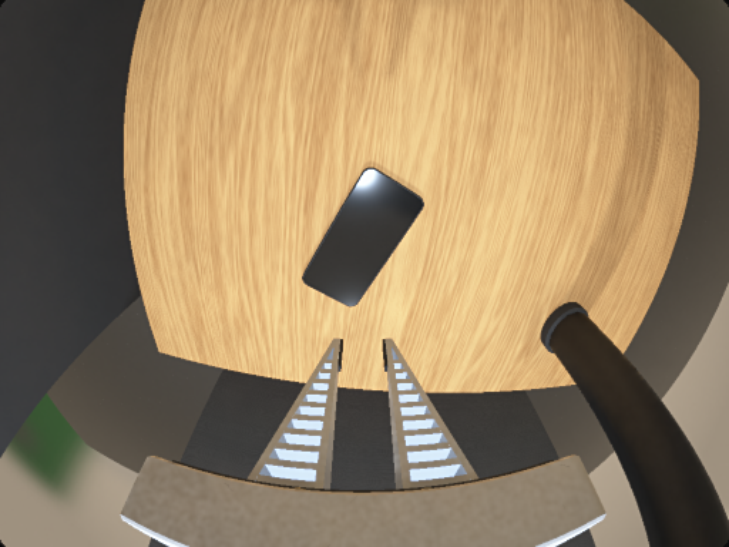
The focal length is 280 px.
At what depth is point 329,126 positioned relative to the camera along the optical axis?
25.5 cm

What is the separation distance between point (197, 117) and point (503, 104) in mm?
338

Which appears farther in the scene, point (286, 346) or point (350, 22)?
point (286, 346)

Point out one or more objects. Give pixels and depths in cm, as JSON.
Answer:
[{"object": "phone", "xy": [362, 237], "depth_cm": 29.9}]

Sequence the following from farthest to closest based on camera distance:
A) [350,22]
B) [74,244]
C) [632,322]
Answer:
1. [632,322]
2. [74,244]
3. [350,22]

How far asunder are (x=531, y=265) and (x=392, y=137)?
0.239 m

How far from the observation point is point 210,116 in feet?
0.795

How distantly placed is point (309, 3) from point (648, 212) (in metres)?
0.562

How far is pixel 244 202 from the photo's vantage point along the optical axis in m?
0.288

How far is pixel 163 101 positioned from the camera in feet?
0.746

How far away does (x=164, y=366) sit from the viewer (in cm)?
142.6

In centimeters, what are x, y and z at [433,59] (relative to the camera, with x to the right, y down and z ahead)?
(7.1, -21.9, 22.3)

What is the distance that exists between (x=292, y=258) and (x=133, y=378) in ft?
7.230

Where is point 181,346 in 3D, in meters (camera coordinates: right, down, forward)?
(-0.299, 0.120, 0.381)

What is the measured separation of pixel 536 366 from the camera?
1.337 ft

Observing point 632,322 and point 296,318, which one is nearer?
point 296,318

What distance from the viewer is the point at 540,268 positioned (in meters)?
0.326

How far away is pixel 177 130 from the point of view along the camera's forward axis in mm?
245
